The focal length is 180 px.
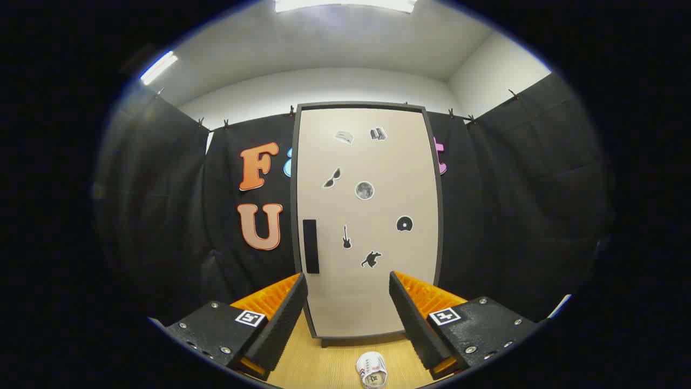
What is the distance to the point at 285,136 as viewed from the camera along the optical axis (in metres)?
0.925

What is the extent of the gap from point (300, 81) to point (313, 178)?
1.427 meters

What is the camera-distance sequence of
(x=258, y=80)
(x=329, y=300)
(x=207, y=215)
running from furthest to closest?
(x=258, y=80)
(x=207, y=215)
(x=329, y=300)

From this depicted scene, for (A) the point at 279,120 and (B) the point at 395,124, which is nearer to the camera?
(B) the point at 395,124

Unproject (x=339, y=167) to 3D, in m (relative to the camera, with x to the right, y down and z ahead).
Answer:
(-0.024, -0.087, 0.384)

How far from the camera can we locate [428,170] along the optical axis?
394 millimetres

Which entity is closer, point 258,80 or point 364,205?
point 364,205

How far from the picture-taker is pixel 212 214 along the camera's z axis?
84.5 cm

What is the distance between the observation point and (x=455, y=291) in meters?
0.841

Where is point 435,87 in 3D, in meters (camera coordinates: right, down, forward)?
(0.876, -1.340, 1.291)

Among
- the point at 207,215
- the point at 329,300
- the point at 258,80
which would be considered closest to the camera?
the point at 329,300

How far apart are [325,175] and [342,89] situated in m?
1.267

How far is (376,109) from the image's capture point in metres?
0.403

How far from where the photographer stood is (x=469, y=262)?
84.9cm

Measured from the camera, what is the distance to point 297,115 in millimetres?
395

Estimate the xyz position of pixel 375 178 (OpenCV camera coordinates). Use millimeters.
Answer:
(56, -60, 387)

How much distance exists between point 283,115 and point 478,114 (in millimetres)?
1615

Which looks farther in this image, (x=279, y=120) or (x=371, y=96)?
(x=371, y=96)

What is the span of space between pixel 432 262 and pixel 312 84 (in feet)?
5.271

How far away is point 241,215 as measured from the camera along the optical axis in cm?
86.9

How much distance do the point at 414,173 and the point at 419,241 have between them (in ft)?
0.606

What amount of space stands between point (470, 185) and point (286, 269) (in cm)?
120.0

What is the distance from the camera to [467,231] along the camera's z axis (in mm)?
870
